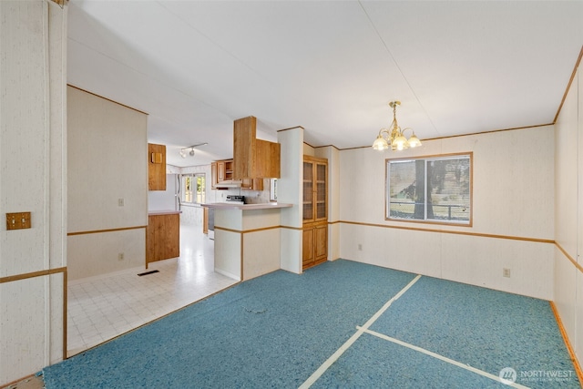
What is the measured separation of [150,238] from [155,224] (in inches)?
10.2

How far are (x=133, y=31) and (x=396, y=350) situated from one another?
11.8ft

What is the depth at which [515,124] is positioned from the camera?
11.0 ft

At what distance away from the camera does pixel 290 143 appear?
169 inches

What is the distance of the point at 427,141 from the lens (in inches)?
165

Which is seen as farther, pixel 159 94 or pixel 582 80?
pixel 159 94

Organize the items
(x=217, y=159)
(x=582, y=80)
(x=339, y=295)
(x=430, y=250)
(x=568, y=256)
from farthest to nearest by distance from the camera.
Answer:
(x=217, y=159)
(x=430, y=250)
(x=339, y=295)
(x=568, y=256)
(x=582, y=80)

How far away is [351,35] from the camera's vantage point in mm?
1900

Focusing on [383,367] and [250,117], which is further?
[250,117]

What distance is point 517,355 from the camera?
2.16 metres

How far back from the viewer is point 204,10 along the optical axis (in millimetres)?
1790

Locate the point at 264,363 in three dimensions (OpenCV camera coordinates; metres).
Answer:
(-0.22, 1.38, 2.04)

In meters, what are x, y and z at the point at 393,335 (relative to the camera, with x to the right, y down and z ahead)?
(1.00, 1.38, 2.43)

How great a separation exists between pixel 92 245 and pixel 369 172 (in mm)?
4761

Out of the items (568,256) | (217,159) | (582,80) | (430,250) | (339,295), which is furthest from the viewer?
(217,159)

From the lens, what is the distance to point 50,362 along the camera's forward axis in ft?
6.26

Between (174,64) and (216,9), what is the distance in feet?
3.44

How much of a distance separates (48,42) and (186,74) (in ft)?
3.71

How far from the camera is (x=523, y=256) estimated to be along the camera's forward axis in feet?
11.2

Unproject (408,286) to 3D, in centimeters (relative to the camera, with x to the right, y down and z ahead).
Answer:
(174, 137, 371)

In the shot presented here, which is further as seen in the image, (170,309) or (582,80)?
(170,309)

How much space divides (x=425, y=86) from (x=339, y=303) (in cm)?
266

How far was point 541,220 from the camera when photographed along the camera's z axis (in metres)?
3.31
